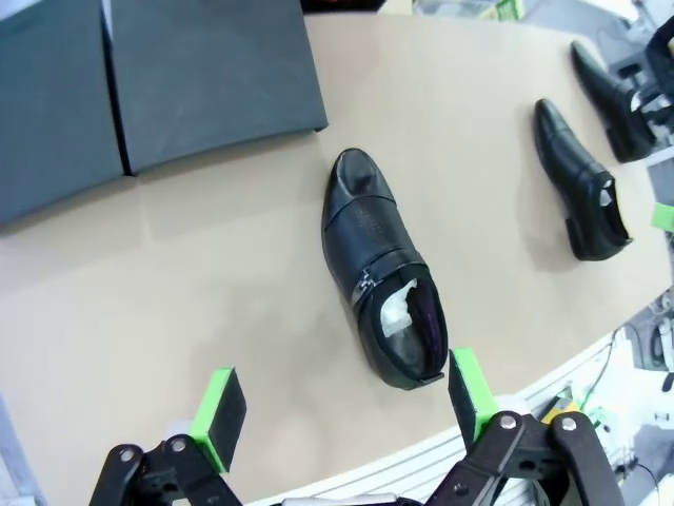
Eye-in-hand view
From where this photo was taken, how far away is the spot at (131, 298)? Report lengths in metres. about 0.382 metres
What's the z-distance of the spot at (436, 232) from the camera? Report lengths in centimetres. about 48.0 centimetres
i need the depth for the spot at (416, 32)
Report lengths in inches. about 20.3 inches
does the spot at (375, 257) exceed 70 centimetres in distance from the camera nope
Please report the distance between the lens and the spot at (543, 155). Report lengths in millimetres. about 534 millimetres
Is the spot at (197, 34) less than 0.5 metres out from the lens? yep
